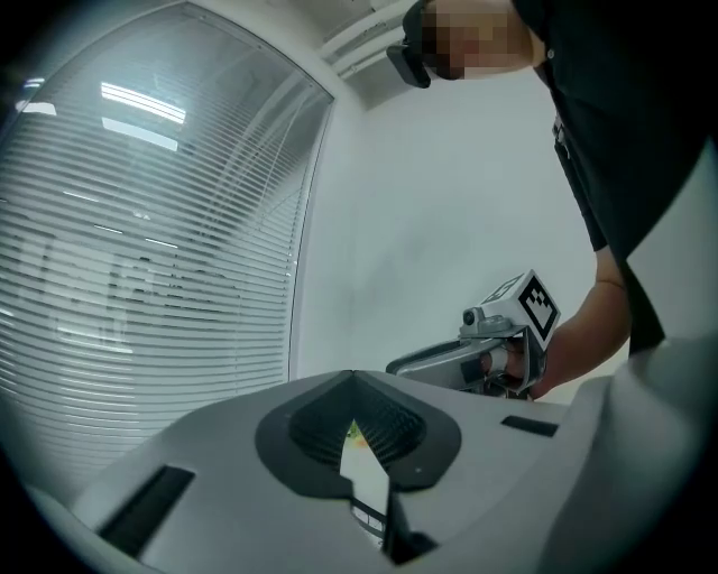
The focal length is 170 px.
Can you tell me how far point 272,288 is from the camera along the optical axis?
49.8 cm

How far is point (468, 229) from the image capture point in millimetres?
513

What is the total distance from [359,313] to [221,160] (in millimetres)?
737

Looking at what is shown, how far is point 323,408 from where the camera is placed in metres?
0.077

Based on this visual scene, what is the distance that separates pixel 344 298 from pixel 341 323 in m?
0.108

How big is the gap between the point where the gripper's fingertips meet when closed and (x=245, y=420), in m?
0.081

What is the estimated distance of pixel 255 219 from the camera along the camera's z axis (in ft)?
1.491

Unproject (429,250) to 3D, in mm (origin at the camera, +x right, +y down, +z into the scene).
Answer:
(261, -135, 588)

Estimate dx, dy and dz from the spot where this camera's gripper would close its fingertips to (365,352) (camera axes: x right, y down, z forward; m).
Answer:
(0.021, 0.221, 0.570)

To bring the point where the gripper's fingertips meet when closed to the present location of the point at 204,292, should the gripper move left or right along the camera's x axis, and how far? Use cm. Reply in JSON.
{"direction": "left", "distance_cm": 39.0}

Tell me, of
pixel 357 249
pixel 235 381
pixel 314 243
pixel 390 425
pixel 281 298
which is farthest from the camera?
pixel 357 249

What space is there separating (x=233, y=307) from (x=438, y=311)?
0.629m

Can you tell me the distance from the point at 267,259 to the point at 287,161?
0.405m

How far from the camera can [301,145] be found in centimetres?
58.7

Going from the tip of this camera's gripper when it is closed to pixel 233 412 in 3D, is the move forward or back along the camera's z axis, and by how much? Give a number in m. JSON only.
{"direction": "back", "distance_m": 0.057}

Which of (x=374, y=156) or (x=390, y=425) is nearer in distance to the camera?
(x=390, y=425)

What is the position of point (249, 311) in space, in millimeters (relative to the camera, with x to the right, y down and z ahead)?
(-308, 68, 430)

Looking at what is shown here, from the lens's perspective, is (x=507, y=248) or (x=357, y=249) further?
(x=357, y=249)

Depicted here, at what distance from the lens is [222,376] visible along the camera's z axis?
34.2cm

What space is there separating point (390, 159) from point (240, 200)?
72.7 centimetres

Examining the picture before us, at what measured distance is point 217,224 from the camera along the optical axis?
14.20 inches

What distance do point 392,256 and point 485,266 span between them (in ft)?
1.128

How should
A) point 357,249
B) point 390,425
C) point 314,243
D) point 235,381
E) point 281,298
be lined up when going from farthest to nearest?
1. point 357,249
2. point 314,243
3. point 281,298
4. point 235,381
5. point 390,425

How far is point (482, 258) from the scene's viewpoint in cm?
47.8

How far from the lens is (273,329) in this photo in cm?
48.7

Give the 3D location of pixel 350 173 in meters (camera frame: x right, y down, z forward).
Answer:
(-0.042, -0.628, 0.826)
